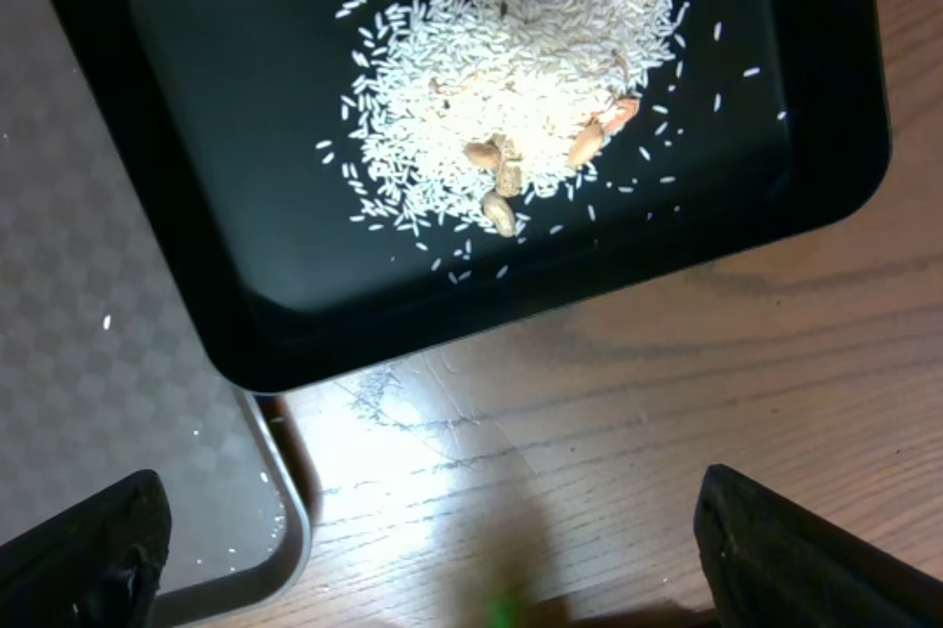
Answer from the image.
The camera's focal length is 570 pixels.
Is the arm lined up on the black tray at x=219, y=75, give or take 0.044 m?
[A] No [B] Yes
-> A
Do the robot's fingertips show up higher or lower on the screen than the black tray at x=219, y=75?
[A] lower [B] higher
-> A
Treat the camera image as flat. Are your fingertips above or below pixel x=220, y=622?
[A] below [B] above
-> B
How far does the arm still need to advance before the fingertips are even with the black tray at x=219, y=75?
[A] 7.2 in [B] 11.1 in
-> A
